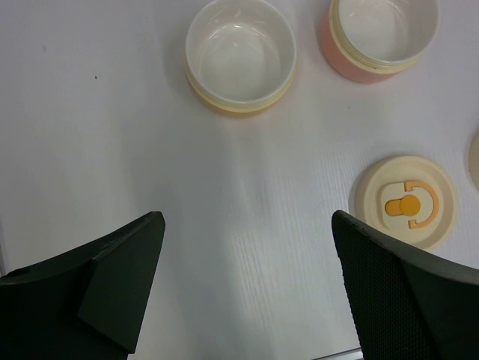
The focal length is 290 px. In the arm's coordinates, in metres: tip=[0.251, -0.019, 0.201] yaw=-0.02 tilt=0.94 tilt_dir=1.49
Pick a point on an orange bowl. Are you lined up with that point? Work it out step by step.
Orange bowl: at (241, 55)
Where the gripper would land, going straight down: (234, 207)
Error right in the picture: about 0.007 m
Error up in the picture: about 0.170 m
Picture right, in the arm's axes = (cos(yaw), sin(yaw)) = (cos(-0.02), sin(-0.02)) = (1.000, -0.020)
Picture up, in the arm's axes = (-sin(yaw), cos(yaw)) = (0.020, 1.000)
Move = error right * picture right + error up * picture up = 0.007 * (1.000, -0.020) + 0.170 * (0.020, 1.000) = (0.010, 0.170) m
Goal = tip + move = (0.251, -0.019) + (0.010, 0.170) = (0.261, 0.151) m
Distance to move = sqrt(0.010^2 + 0.170^2) = 0.170 m
Lined up (within 0.02 m)? 0.170 >= 0.02, so no
